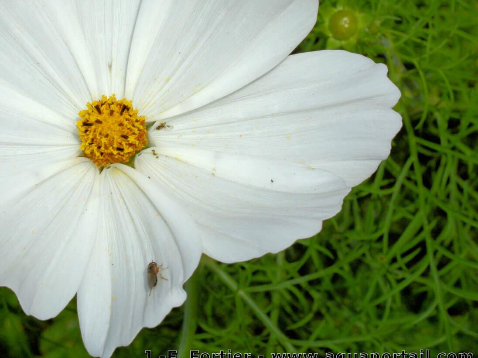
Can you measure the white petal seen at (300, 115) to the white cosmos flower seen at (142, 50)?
2.7 cm.
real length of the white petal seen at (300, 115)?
3.7 cm.
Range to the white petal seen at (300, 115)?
13.8 cm.
